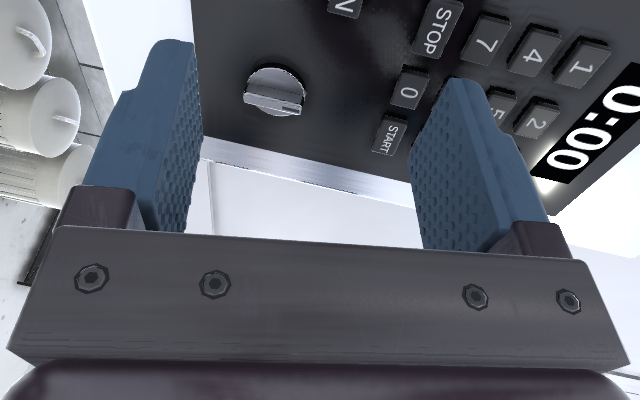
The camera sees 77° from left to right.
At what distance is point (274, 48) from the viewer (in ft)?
0.70

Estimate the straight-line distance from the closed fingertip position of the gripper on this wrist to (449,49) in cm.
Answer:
10.7

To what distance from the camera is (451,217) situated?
111 mm

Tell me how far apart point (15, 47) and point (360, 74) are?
616 mm

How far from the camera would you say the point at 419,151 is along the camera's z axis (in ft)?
0.44

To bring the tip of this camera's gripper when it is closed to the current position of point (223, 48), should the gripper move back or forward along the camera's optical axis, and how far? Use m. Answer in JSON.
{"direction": "forward", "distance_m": 0.091}

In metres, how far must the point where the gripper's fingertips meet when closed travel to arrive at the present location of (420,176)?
0.04

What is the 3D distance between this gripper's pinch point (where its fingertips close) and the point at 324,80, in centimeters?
10.5

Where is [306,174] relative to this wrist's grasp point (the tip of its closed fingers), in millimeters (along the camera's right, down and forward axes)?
(-9, 10, 166)

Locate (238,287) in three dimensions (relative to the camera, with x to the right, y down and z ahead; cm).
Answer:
(-1.3, 1.4, 6.3)

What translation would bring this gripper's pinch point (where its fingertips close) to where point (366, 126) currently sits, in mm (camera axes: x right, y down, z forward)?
(29, -17, 119)

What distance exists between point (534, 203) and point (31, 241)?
3.780 feet

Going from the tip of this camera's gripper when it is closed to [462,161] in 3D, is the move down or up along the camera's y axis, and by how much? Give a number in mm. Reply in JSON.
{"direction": "down", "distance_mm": 18}

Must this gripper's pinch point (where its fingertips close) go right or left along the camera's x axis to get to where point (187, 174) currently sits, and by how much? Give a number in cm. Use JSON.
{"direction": "left", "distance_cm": 3.6}

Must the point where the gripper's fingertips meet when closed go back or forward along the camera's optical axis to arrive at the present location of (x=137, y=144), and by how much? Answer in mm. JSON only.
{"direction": "back", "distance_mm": 45}

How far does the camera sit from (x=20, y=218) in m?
0.91

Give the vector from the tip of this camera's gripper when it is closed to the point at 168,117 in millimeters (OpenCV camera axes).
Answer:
(-33, 10, -38)

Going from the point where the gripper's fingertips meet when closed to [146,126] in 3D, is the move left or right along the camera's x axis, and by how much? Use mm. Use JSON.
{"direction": "left", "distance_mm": 36}

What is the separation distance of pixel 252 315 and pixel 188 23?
0.20 metres

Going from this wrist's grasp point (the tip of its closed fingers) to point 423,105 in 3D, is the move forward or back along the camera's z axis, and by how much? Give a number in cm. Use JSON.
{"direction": "forward", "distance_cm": 10.1}
